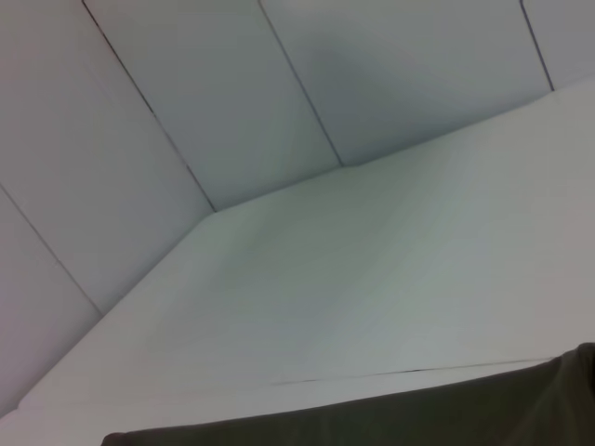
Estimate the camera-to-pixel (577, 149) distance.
69.1 centimeters
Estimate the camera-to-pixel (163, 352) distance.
78.7 centimeters
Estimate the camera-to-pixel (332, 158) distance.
113.8 centimeters
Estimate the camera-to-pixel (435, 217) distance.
72.2 centimeters
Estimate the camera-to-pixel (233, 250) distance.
102.1 centimeters
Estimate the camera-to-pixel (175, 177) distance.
130.3 centimeters
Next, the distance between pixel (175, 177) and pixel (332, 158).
39.1 centimeters
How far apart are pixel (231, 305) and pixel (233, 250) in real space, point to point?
22.5 centimeters
